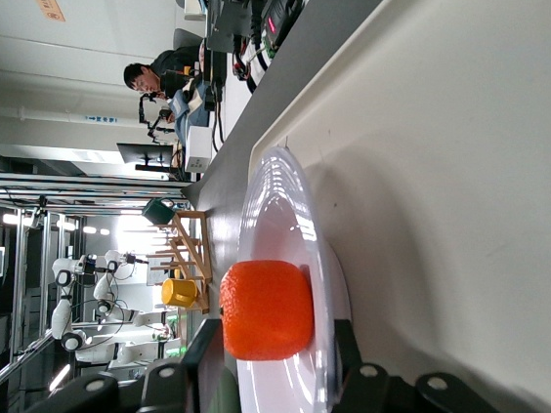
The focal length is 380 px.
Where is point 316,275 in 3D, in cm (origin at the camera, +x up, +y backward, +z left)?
(-2.7, -14.8, -1.6)

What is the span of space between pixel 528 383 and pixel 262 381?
228mm

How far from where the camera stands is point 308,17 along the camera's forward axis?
11.79 inches

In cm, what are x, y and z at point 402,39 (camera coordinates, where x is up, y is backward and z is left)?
(7.5, -16.7, -5.7)

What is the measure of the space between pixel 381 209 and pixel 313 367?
0.117m

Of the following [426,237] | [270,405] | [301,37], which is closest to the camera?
[426,237]

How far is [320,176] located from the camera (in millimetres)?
253

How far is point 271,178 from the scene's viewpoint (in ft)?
0.779

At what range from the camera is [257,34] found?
1.405ft

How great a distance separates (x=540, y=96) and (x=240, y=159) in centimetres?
49.9

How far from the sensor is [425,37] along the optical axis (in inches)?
5.95

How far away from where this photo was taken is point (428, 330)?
5.59 inches

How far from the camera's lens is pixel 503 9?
0.375ft

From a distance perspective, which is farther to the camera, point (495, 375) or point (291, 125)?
point (291, 125)

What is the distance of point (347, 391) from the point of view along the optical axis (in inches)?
4.10

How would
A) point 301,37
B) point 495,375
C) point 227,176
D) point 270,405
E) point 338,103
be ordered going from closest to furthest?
point 495,375, point 338,103, point 270,405, point 301,37, point 227,176

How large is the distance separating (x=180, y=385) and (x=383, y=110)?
0.476 feet

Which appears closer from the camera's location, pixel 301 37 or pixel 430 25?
pixel 430 25

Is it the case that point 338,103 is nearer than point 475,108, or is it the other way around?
point 475,108

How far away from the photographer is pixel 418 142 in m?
0.154

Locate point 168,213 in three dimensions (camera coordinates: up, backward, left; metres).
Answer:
(-0.020, -1.109, 0.308)

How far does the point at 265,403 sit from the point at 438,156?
0.225 meters

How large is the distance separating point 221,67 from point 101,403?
0.834 meters
